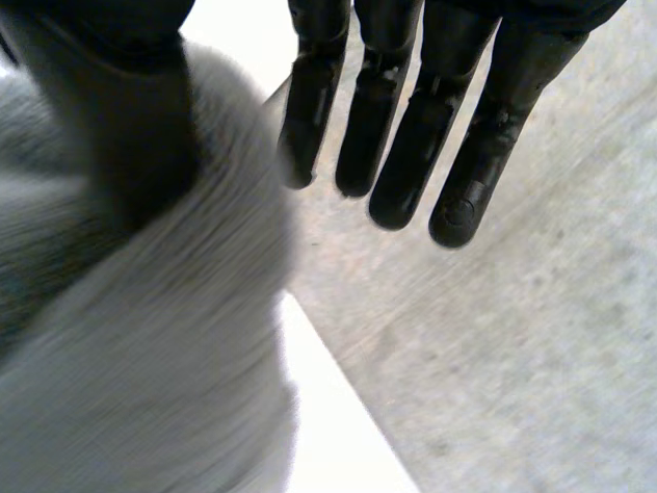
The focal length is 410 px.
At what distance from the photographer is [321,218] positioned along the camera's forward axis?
2.714ft

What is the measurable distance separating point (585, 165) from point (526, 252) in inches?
6.15

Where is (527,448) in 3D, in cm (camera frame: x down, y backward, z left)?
(28.9, -58.5, -28.4)

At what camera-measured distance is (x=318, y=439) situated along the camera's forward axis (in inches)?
22.88

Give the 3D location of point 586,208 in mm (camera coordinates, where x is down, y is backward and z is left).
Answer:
(-57, -606, -384)

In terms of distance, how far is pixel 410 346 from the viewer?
0.693m

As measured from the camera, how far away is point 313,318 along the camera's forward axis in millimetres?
792

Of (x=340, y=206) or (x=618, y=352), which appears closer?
(x=618, y=352)

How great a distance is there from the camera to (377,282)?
743 mm

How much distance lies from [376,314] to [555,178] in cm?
36.4

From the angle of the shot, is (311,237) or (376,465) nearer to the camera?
(376,465)

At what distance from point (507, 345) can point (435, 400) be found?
14.4cm

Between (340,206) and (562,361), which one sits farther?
(340,206)

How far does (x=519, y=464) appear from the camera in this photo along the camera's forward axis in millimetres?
586

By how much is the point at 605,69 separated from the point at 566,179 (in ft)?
0.599

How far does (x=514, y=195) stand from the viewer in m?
0.660

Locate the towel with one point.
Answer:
(121, 338)

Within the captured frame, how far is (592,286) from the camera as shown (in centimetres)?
58.5
